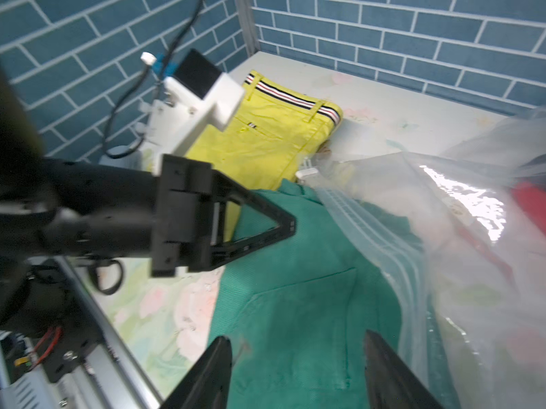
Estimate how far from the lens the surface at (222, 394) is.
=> Along the camera's viewing axis, the surface at (222, 394) is 84 mm out.
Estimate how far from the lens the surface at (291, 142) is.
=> Along the camera's viewing axis, the surface at (291, 142) is 395 mm out.
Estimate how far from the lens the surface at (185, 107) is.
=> Along the camera's viewing axis, the surface at (185, 107) is 177 mm out.
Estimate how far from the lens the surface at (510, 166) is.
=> Along the camera's viewing axis, the surface at (510, 166) is 371 mm out.
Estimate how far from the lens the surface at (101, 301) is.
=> Along the camera's viewing axis, the surface at (101, 301) is 380 mm out.
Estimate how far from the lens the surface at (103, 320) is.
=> Along the camera's viewing axis, the surface at (103, 320) is 361 mm out.
